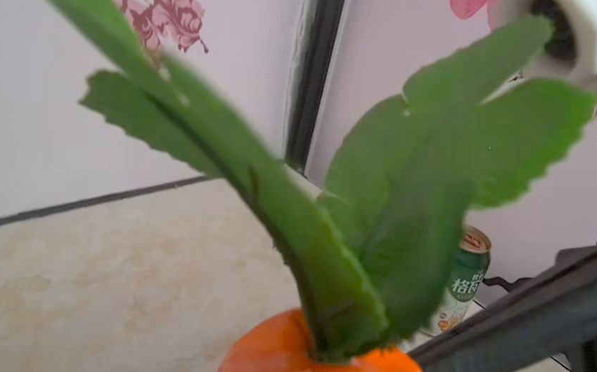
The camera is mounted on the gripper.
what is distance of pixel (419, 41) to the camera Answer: The depth is 681 mm.
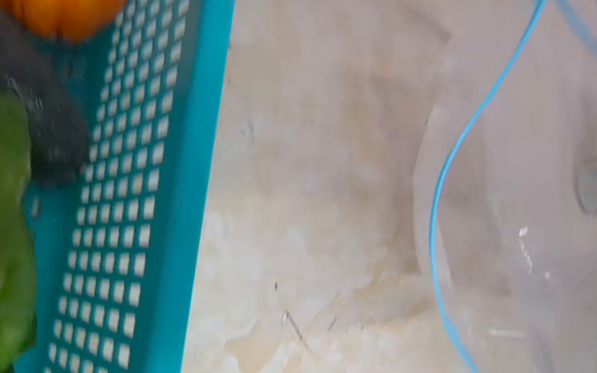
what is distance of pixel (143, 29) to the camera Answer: The depth is 211 mm.
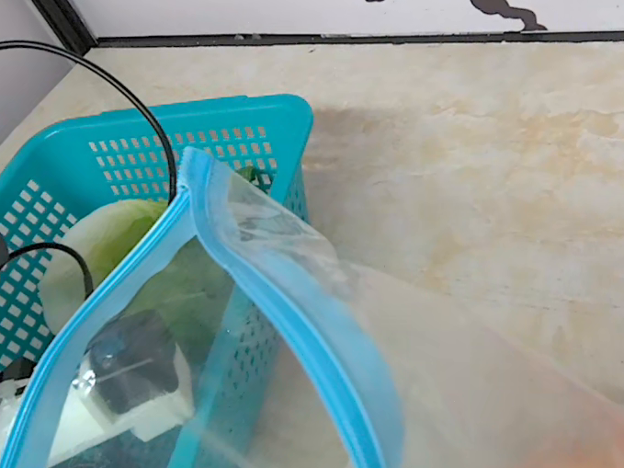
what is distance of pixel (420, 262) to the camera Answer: The depth is 451 mm.
